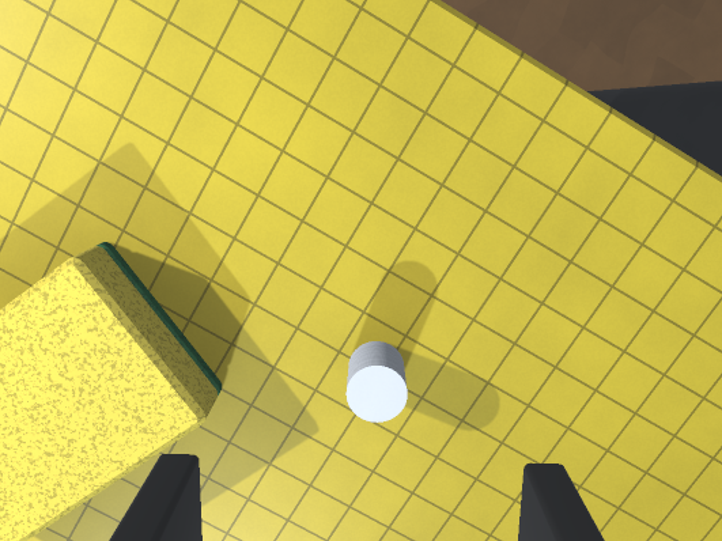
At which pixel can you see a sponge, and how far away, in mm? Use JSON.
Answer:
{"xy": [52, 404], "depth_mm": 209}

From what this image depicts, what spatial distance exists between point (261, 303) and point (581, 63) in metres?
1.00

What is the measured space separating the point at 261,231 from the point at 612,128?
0.384 feet

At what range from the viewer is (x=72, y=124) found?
8.48 inches

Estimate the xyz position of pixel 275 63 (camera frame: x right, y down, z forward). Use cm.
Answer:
(-2.7, -6.5, 21.0)

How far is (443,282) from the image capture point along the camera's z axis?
0.741ft

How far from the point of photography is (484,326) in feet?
0.75

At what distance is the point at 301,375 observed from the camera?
234 mm

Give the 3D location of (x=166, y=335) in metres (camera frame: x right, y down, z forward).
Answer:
(-0.063, 0.021, 0.219)

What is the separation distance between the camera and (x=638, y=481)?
0.24 metres

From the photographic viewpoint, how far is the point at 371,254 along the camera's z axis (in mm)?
224

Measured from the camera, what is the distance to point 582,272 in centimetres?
22.4

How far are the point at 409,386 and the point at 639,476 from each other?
89mm

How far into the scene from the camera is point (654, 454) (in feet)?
0.79

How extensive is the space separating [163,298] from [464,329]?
103 mm

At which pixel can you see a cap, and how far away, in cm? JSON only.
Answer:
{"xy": [377, 382], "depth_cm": 21.0}
